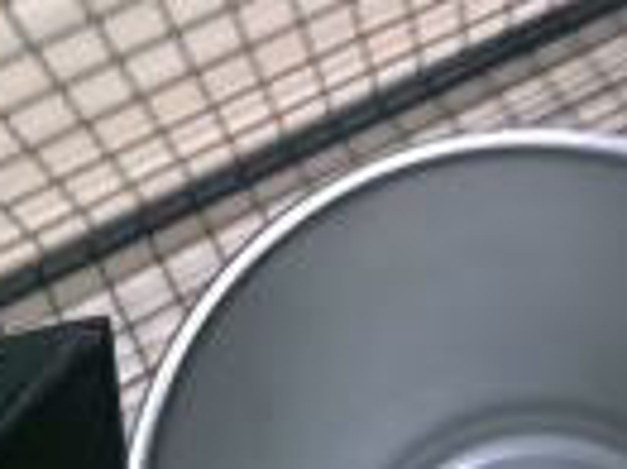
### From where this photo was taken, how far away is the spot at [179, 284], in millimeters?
254

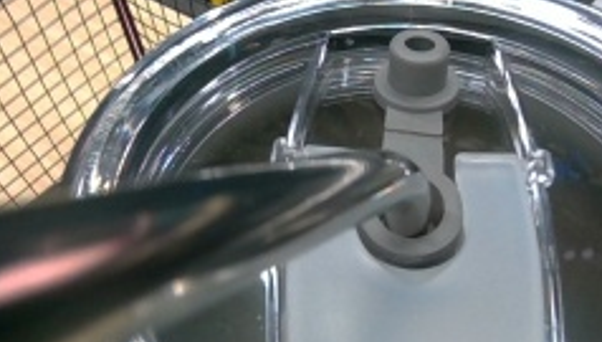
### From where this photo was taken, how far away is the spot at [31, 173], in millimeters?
414

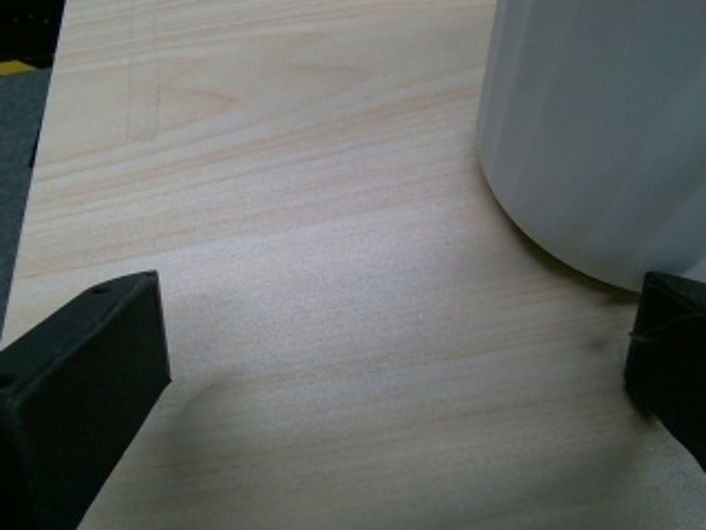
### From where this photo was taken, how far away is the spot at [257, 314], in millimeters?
113

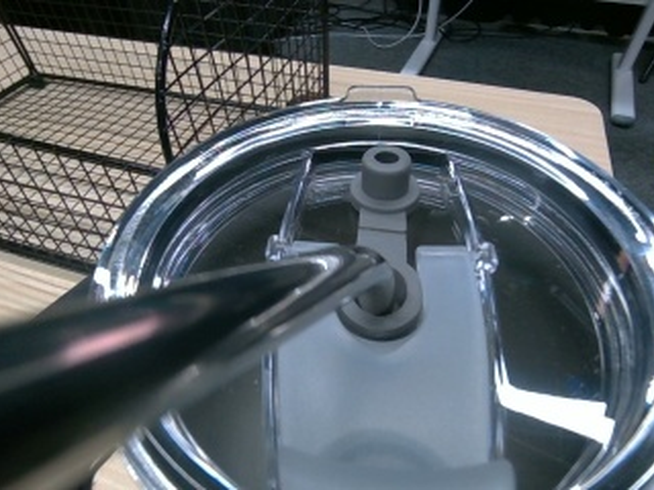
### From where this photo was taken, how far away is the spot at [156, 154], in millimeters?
363

